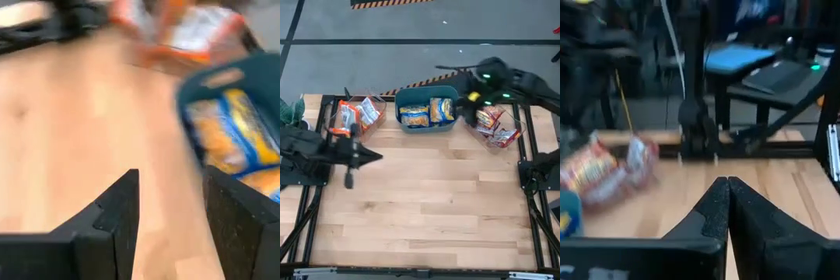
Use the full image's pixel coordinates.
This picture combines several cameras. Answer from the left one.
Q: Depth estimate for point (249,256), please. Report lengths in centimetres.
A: Its depth is about 7 cm.
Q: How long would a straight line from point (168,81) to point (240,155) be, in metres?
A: About 0.21 m.
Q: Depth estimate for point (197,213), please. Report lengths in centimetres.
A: I'd estimate 38 cm.
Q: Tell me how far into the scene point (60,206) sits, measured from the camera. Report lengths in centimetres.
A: It's 42 cm away.
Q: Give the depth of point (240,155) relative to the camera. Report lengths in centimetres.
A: Somewhere near 37 cm.
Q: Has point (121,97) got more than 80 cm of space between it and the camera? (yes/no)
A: No
